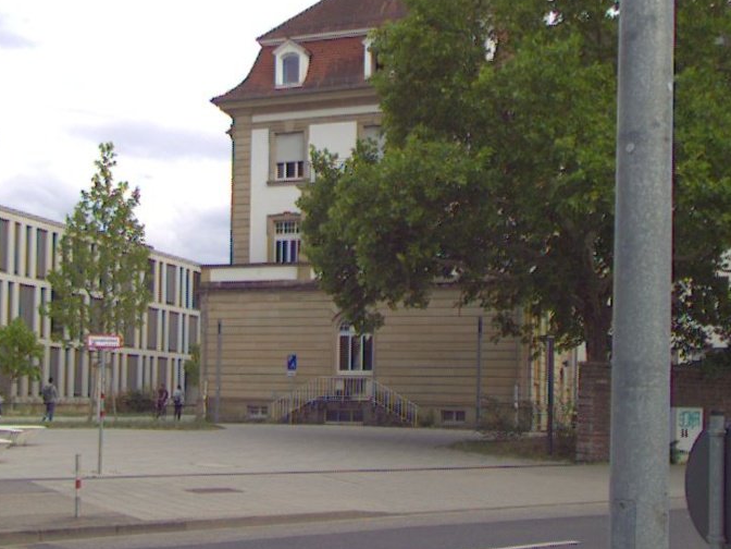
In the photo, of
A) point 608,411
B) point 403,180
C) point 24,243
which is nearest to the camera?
point 608,411

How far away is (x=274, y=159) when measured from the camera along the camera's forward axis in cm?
5711

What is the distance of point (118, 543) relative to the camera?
408 inches

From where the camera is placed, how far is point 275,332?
155 ft

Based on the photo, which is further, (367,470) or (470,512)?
(367,470)

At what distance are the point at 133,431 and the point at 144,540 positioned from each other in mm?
14589

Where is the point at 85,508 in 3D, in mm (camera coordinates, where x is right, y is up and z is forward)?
(-3322, -2637, 12217)

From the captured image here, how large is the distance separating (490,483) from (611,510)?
45.9ft

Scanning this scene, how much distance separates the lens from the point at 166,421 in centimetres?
2927

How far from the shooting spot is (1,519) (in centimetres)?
1126

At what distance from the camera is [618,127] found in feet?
15.3

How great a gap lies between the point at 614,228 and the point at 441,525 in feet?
26.8

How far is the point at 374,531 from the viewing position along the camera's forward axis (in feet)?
38.6

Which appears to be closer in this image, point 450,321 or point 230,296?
point 450,321

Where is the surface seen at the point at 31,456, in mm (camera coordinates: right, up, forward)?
(-5860, -3048, 18058)

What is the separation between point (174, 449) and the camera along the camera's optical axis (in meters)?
20.9

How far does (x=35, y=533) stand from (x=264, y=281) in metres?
36.6

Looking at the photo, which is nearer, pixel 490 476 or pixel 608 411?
pixel 608 411

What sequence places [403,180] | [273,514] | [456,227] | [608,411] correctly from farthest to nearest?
[456,227] → [403,180] → [273,514] → [608,411]

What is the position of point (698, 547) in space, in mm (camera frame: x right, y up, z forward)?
(1523, -1211, 5052)

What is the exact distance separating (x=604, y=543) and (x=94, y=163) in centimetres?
3350

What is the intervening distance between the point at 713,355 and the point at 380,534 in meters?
20.0

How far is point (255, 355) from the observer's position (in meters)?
47.4
